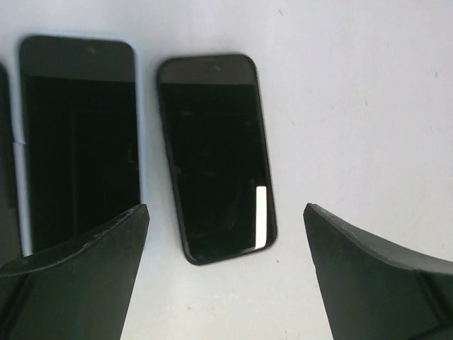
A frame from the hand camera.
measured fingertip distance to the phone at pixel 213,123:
7.7 cm
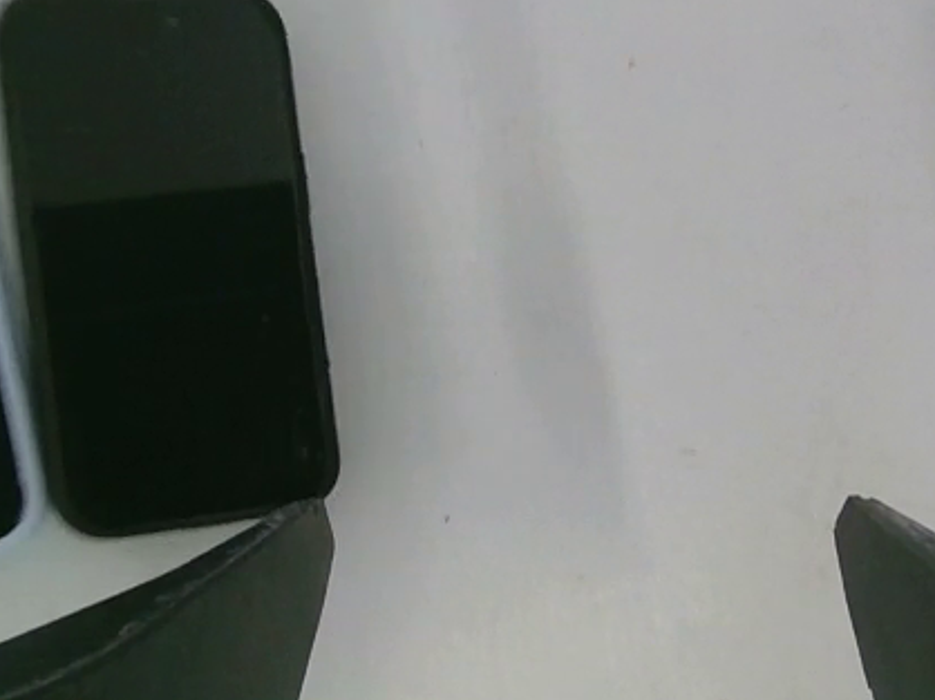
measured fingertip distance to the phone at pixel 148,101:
17.9 cm
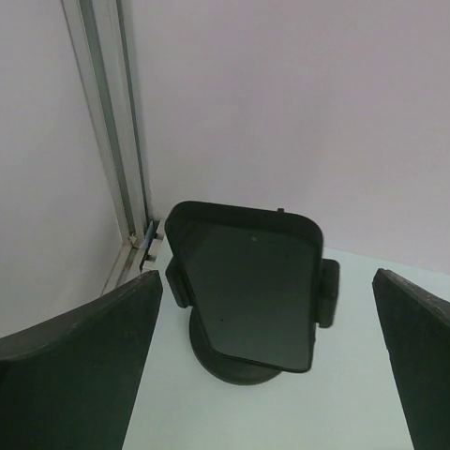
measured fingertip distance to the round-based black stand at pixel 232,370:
21.7 cm
